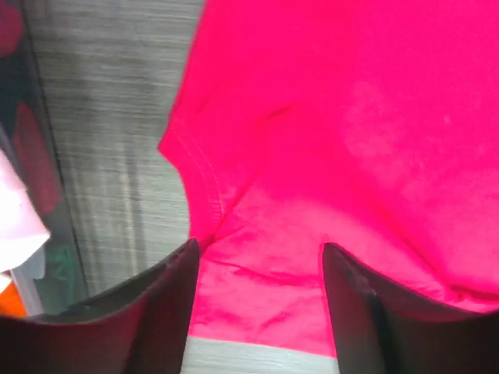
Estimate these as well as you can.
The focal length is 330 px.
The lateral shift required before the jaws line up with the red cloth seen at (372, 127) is 7.4 centimetres right.
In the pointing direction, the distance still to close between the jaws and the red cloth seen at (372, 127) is 10.3 centimetres.
